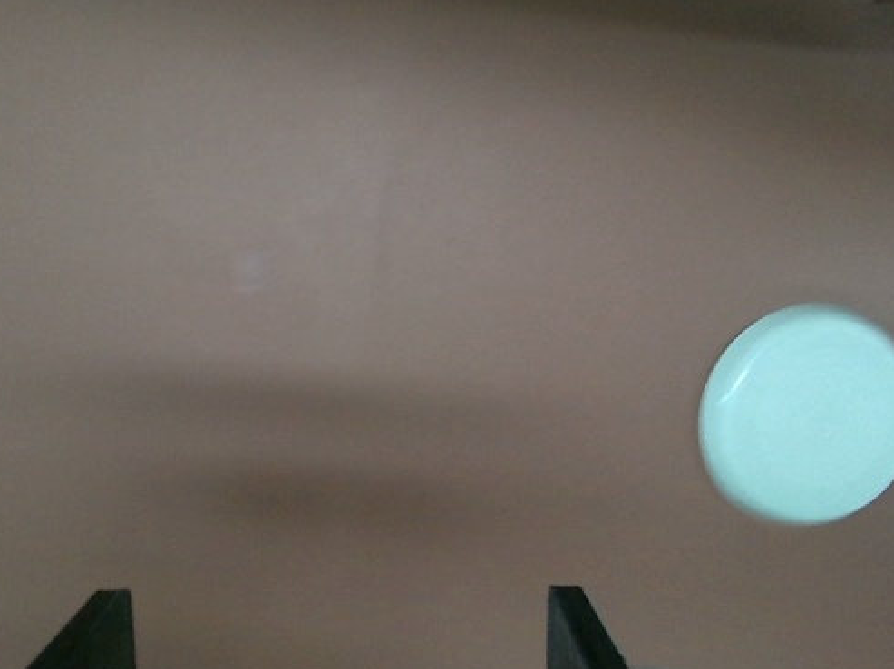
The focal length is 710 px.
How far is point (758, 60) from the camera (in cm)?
54.0
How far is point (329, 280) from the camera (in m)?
0.528
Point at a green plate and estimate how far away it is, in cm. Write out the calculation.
Pixel: (809, 417)
Edges: (768, 518), (850, 314)
Apparent span = √((850 − 768)² + (518 − 314)²) = 220 px
True span ≈ 17.5 cm
Depth = focal length × true span ÷ apparent span = 710 × 17.5 ÷ 220 = 56.5 cm
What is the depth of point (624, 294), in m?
0.549
